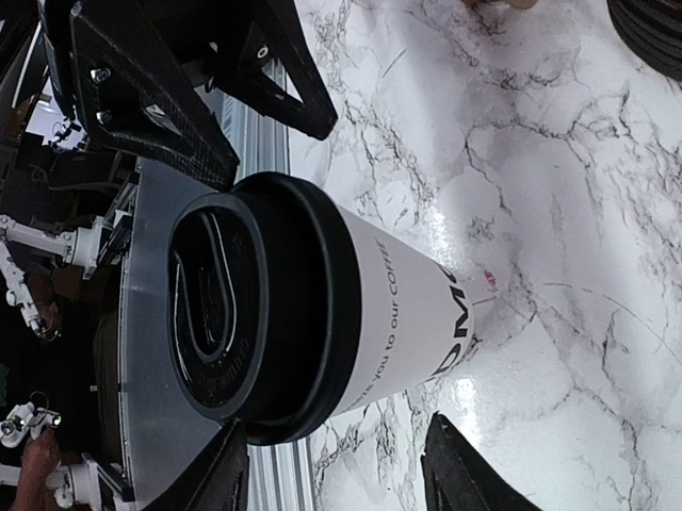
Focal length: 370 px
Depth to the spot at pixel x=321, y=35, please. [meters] 0.329
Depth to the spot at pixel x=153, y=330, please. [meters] 0.490
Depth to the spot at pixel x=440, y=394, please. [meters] 0.180
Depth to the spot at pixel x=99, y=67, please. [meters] 0.097
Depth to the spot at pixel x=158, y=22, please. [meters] 0.115
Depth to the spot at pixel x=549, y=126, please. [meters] 0.163
